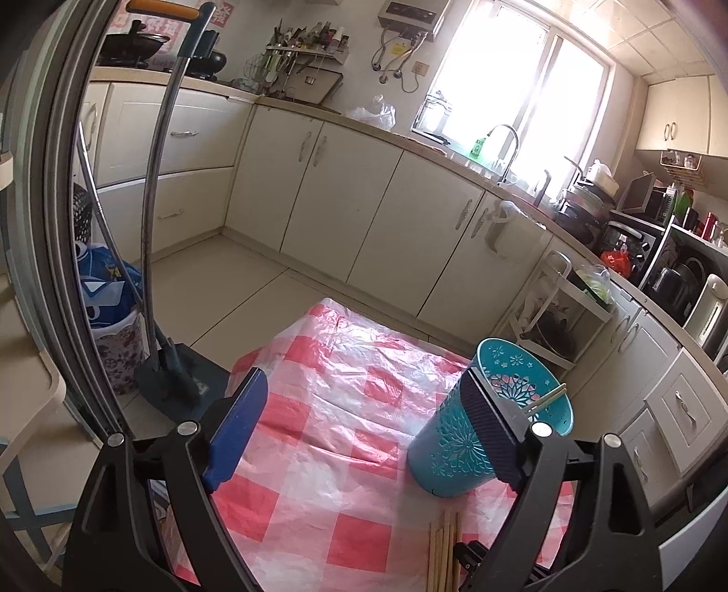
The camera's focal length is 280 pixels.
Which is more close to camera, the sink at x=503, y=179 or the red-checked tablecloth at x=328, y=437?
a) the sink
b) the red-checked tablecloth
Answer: b
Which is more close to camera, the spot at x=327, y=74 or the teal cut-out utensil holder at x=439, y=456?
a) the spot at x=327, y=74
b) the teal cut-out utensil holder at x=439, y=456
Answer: b
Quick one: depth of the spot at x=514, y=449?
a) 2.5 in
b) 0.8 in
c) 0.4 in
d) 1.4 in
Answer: a
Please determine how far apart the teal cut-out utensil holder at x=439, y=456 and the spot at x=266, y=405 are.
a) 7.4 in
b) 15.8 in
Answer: a
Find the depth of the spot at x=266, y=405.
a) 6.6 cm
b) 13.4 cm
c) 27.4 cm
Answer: c
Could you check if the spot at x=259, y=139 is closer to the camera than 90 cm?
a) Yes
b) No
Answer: b
